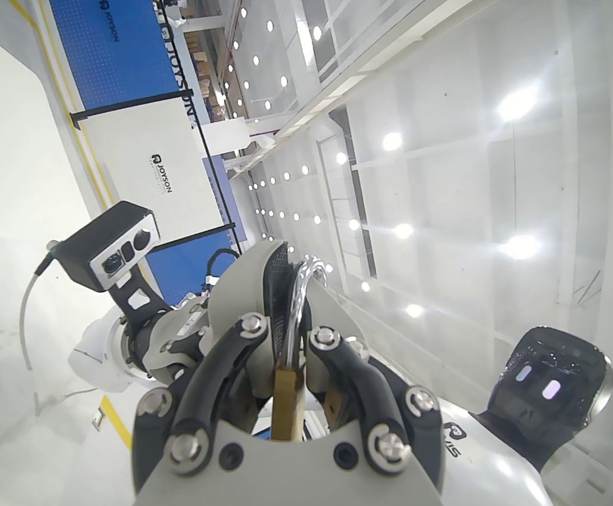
Taking depth into account, the silver shackle at (307, 277) and the spot at (551, 117) are 306 cm apart.
The z-distance from the camera to the spot at (390, 180) is 410 cm.
The depth of the silver shackle at (307, 277) is 13 cm.
In camera coordinates, the spot at (352, 243) has a depth of 570 cm.
Along the camera's viewing axis, the spot at (551, 117) is 218 cm out.
The spot at (498, 35) appears at a camera distance of 244 cm.
